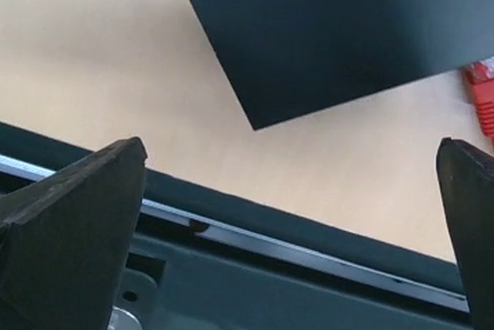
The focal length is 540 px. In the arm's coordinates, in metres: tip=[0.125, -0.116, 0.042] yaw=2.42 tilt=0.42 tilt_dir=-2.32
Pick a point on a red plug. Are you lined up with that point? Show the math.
Red plug: at (490, 78)
Where the gripper would land: (291, 130)
Error right in the image ≈ 0.059 m
Error up in the image ≈ 0.012 m
Image right, in the arm's axes = (cos(yaw), sin(yaw)) = (cos(2.42), sin(2.42)) = (-0.751, 0.661)
Image up, in the arm's axes = (-sin(yaw), cos(yaw)) = (-0.661, -0.751)
Move = error right × image right + error up × image up = 0.059 × (-0.751, 0.661) + 0.012 × (-0.661, -0.751) = (-0.052, 0.030) m
Goal = tip + move = (0.125, -0.116) + (-0.052, 0.030) = (0.073, -0.086) m
Length of the move = √((-0.052)² + 0.030²) = 0.060 m
Lined up (within 0.02 m)? 0.060 ≥ 0.02, so no
